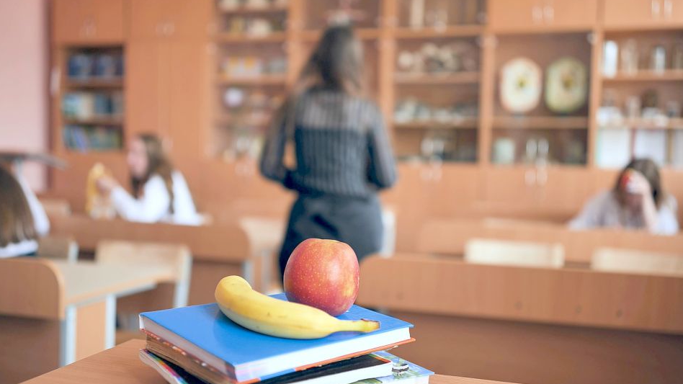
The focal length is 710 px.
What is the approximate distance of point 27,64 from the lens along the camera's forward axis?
6.44 metres

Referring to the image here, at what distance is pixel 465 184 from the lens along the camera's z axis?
216 inches

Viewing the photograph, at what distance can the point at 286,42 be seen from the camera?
5933 millimetres

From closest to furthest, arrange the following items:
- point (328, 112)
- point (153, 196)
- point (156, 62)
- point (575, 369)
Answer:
point (575, 369), point (328, 112), point (153, 196), point (156, 62)

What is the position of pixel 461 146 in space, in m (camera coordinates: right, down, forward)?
(0.96, -0.36, 5.68)

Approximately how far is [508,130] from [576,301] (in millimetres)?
4177

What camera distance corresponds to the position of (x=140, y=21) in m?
6.28

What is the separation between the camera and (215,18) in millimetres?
6160

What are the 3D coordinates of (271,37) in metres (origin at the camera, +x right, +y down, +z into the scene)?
(-0.59, -1.30, 5.94)

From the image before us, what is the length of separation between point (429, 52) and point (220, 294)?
5.08 m

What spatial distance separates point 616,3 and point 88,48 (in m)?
4.70

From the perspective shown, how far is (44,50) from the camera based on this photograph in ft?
21.8

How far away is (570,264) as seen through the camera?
111 inches

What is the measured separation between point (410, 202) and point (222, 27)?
2.28 meters

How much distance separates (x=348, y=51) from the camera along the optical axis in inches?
92.0

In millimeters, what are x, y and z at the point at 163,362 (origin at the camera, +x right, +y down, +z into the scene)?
(-202, 195, 808)

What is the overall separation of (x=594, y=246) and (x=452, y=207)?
2.66 metres

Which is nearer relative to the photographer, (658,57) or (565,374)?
(565,374)

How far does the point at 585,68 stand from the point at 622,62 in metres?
0.27

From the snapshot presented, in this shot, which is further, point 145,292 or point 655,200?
point 655,200

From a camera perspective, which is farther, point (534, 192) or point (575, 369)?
point (534, 192)

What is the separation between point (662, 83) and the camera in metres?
5.42

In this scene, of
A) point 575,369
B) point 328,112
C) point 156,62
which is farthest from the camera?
point 156,62
